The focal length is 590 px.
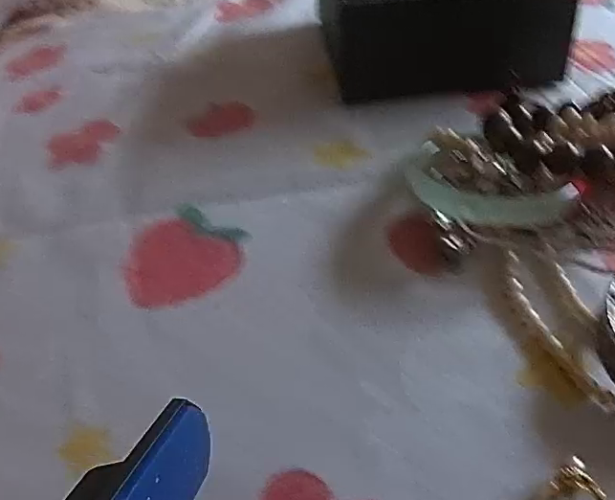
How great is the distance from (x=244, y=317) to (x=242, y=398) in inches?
1.29

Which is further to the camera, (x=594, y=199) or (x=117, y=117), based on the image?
(x=117, y=117)

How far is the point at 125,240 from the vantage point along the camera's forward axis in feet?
0.778

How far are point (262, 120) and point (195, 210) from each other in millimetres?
71

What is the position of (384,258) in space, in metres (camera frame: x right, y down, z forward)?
(0.028, 0.003, 0.215)

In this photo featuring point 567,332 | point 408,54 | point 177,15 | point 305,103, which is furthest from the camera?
point 177,15

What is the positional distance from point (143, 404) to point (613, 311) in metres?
0.152

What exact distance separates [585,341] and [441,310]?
5.0 centimetres

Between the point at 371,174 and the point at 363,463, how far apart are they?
0.133 m

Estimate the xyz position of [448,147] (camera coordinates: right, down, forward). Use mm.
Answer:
(58, -43, 237)

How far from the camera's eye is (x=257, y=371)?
0.184 metres

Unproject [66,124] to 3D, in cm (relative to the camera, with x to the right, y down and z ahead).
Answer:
(-14.3, -7.0, 31.7)

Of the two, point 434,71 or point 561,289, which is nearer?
point 561,289

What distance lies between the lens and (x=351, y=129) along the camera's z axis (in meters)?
0.279

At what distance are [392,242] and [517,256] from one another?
0.047 metres

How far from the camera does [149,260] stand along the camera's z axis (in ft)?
0.744

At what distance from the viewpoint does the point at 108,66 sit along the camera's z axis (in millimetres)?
368

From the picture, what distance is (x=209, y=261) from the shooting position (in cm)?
22.3

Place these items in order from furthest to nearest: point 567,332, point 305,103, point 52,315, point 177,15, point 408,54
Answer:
point 177,15 → point 305,103 → point 408,54 → point 52,315 → point 567,332

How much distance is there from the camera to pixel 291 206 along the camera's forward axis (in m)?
0.241

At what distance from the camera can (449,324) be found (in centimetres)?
18.9

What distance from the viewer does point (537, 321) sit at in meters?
0.182

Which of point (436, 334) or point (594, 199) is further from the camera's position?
point (594, 199)
